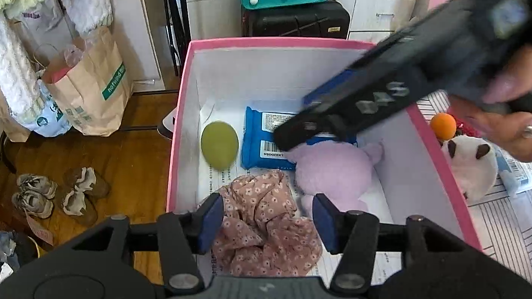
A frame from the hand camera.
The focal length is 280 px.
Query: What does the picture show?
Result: A black gripper is held over an open box containing several soft and small items, with shoes and bags on the floor nearby.
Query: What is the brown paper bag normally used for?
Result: It is normally used for carrying shopping or other goods.
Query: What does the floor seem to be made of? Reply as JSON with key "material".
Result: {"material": "wood"}
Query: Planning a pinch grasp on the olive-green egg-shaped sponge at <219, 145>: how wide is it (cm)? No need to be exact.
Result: 4
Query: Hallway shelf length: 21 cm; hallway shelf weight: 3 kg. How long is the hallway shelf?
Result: The hallway shelf is 21 cm long.
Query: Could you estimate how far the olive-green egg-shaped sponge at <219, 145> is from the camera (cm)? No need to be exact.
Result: 28
